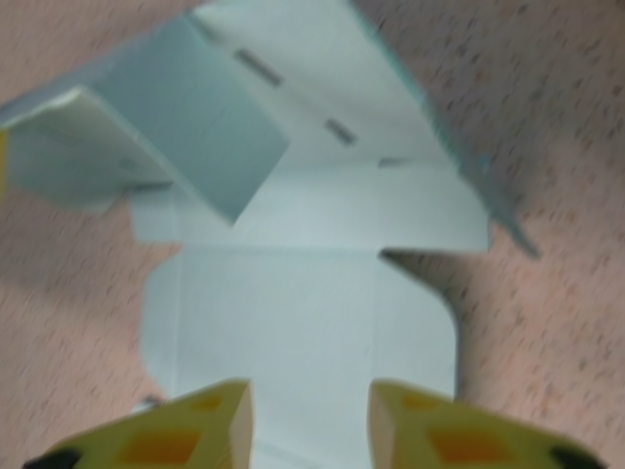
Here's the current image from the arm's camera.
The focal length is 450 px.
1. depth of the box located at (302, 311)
Approx. 9.1in
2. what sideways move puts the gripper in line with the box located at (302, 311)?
Left by 0.1in
